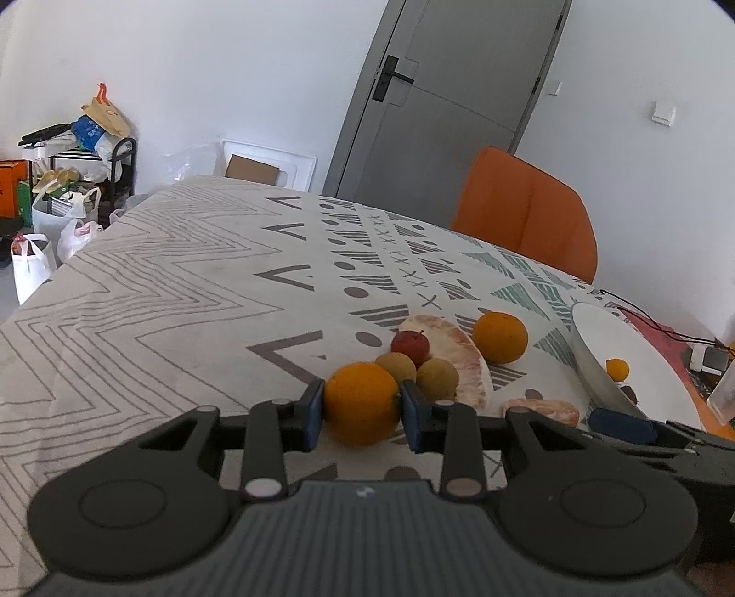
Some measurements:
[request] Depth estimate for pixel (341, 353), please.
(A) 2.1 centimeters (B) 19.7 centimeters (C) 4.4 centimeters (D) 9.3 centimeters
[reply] (B)
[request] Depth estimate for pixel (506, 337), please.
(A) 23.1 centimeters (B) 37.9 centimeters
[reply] (A)
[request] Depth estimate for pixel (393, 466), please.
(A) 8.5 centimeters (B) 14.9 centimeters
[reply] (B)
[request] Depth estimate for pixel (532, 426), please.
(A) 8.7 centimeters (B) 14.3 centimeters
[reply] (A)
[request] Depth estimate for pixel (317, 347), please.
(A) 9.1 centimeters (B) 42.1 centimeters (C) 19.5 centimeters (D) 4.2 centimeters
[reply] (C)
